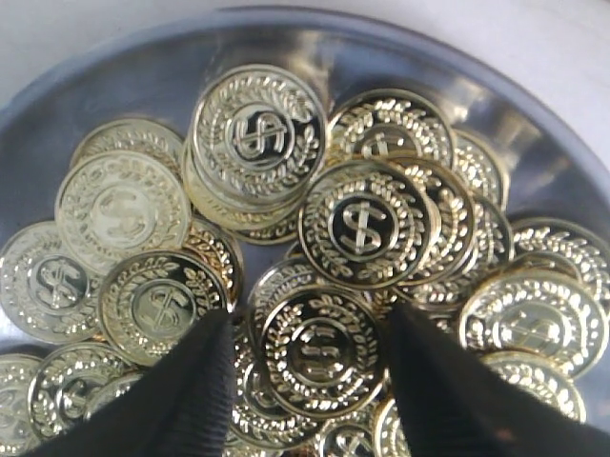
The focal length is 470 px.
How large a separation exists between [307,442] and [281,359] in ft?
0.080

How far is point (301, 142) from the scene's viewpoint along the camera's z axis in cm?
12.0

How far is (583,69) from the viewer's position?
121 mm

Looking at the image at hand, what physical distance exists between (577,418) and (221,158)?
114 mm

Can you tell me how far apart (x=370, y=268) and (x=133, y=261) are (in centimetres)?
6.4

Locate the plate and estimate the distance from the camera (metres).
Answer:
(144, 77), 0.121 metres

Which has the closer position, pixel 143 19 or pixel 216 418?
pixel 216 418

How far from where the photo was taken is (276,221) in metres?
0.125

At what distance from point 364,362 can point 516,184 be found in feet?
0.199

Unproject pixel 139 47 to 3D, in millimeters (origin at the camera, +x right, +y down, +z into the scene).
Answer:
(-41, -40, 117)

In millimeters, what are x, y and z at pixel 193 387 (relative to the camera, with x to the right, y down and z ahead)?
(-20, 32, 84)

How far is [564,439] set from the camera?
2.44 inches

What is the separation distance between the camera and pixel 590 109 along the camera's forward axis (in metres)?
0.121

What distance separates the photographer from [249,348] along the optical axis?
0.422ft

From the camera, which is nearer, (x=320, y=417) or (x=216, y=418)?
(x=216, y=418)

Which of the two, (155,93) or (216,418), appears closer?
(216,418)

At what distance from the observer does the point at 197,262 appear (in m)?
0.127

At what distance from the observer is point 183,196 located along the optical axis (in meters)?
0.126
